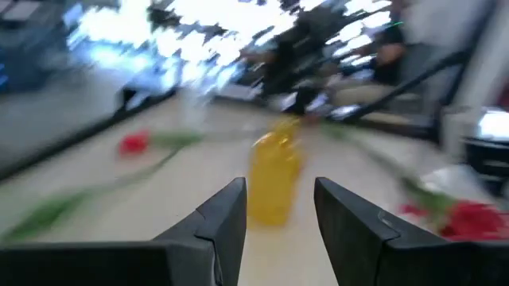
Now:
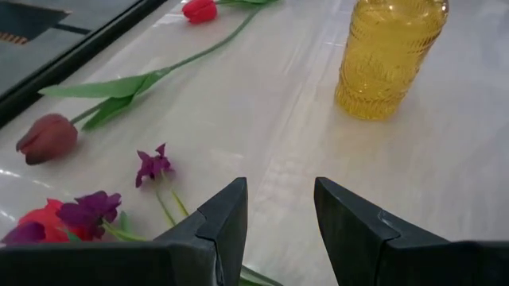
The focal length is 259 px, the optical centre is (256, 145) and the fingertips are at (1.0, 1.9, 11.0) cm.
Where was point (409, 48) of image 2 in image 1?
[288, 175]
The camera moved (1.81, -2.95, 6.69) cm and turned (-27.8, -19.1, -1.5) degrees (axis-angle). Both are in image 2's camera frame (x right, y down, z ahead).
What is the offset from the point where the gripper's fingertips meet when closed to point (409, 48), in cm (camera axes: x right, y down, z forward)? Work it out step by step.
Same point in image 1: (288, 175)
Lens distortion: small, but there's too little parallax to triangulate reliably
Depth by eye ≈ 18.5 cm
Right of the camera ≈ 11.1 cm
Down from the camera ≈ -7.0 cm
From the fingertips = (right, down, depth) - fingertips = (11.1, -7.0, 18.5) - (1.0, 1.9, 11.0) = (10.1, -8.9, 7.5) cm
Between the fingers? no
